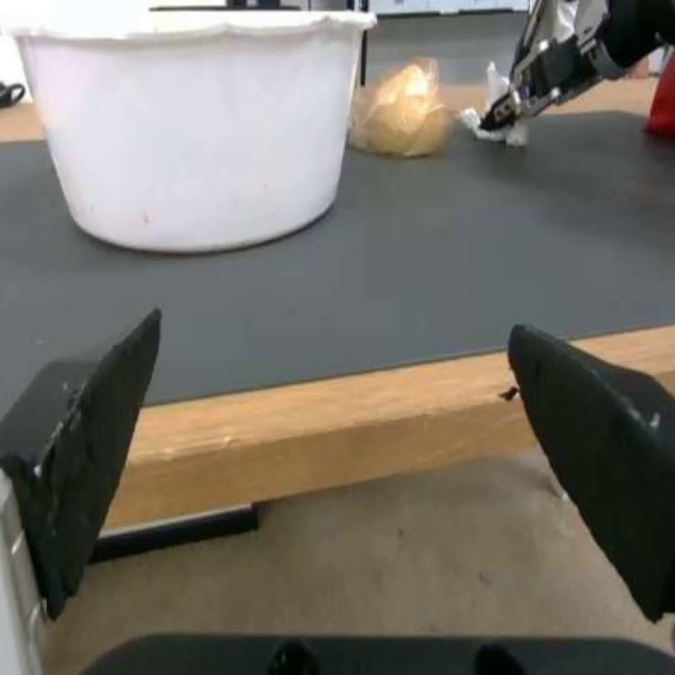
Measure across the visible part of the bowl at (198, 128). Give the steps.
Physical span ≈ 17.3 cm
Edge pixels: (41, 121), (346, 136)
Span in the image = √((346 − 41)² + (136 − 121)²) = 305 px
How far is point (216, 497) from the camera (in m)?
0.167
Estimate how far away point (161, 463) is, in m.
0.157
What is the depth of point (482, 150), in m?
0.433
